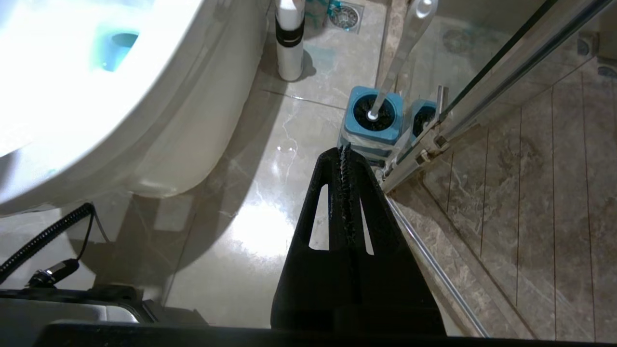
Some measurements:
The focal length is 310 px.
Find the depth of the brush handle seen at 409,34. around 35.2 cm
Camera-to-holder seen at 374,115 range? around 57.5 cm
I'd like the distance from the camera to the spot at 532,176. around 72.7 cm
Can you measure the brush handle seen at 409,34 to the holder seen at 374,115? around 22.9 cm
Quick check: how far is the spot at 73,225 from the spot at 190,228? around 25.1 cm
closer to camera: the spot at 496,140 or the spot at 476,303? the spot at 476,303
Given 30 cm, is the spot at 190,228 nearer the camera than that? no
